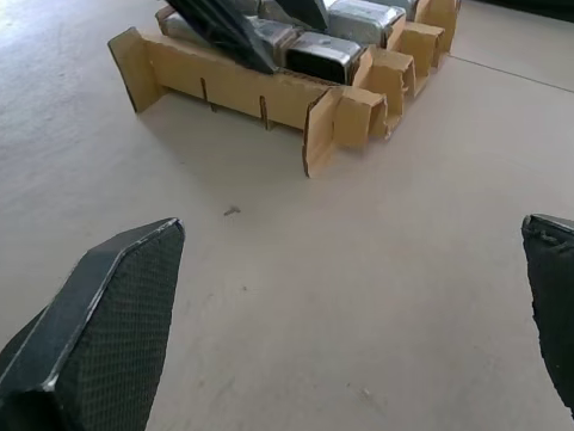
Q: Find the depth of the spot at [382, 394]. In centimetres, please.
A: Approx. 17.6 cm
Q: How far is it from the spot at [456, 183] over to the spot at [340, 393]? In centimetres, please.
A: Approx. 13.1 cm
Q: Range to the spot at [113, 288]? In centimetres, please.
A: Approx. 7.0 cm
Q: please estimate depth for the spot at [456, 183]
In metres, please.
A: Approx. 0.249 m
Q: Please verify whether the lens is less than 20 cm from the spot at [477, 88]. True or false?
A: False
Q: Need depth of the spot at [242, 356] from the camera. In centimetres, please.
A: Approx. 19.2 cm
